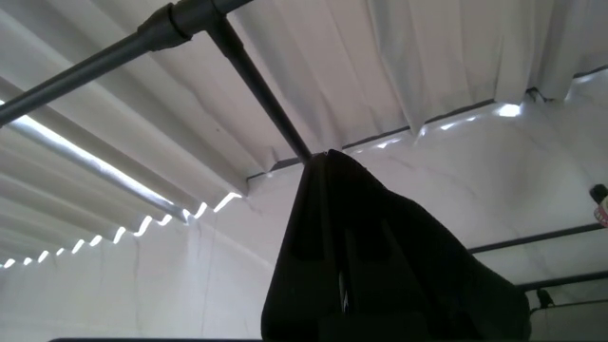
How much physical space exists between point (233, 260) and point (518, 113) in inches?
56.03

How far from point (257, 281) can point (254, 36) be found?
1007 mm

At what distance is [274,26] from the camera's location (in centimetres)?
103.0

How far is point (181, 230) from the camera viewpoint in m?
1.71

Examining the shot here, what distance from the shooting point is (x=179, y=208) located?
1.72 meters

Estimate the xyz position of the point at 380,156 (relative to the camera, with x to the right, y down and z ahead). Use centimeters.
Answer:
(36.8, -7.9, 145.3)

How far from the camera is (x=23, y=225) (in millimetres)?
1741

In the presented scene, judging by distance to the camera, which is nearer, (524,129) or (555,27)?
(555,27)

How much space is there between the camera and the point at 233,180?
1.60 metres

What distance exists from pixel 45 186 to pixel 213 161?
2.706 feet

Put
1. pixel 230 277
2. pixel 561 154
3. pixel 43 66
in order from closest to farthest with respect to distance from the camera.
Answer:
1. pixel 43 66
2. pixel 561 154
3. pixel 230 277

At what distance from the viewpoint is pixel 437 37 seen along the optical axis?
3.738 feet

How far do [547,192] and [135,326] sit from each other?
1.88 m

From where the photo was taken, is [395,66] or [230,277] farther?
[230,277]

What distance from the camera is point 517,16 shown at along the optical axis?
1056 millimetres

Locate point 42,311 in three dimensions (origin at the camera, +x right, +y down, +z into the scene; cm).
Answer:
(-154.6, 82.1, 182.6)

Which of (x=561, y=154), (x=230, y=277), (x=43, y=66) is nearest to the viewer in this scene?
(x=43, y=66)

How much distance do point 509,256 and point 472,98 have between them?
686 millimetres

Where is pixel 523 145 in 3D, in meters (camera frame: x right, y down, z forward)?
(0.878, -0.109, 1.213)

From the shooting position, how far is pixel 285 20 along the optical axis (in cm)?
102.0

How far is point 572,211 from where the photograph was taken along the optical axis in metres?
1.04

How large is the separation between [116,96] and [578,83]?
1.78m
